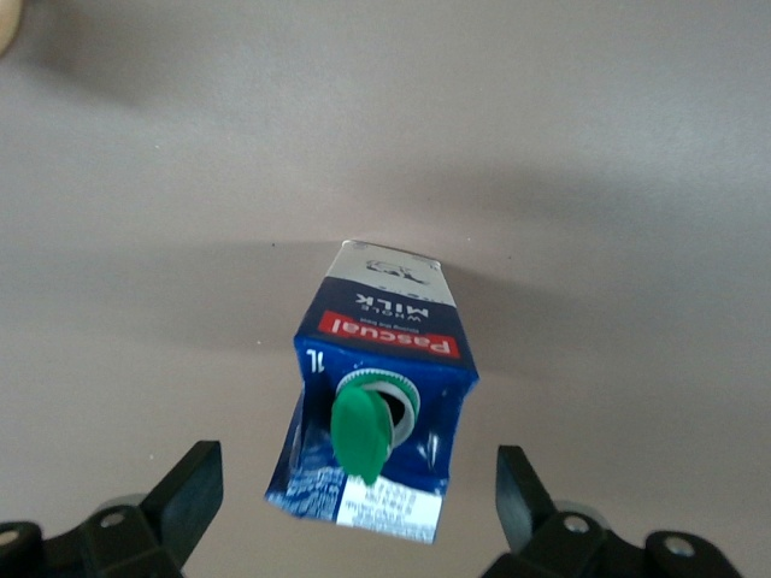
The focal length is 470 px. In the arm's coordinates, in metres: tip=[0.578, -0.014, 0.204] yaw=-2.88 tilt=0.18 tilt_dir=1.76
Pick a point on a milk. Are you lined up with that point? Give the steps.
Milk: pixel (382, 405)
Spot straight below the gripper: (359, 470)
Gap right in the picture ~ 0.009 m
Gap up in the picture ~ 0.027 m
Picture right, in the arm's axes = (cos(yaw), sin(yaw)) = (cos(-2.88), sin(-2.88)) = (-0.966, -0.259)
Picture up, in the arm's axes = (-sin(yaw), cos(yaw)) = (0.259, -0.966)
Move = gap right * picture right + gap up * picture up = 0.009 * (-0.966, -0.259) + 0.027 * (0.259, -0.966) = (-0.002, -0.028) m
New position = tip + move = (0.578, -0.014) + (-0.002, -0.028) = (0.576, -0.042) m
Length of the move = sqrt((-0.002)**2 + (-0.028)**2) = 0.028 m
Lined up (within 0.02 m)? 0.028 >= 0.02, so no
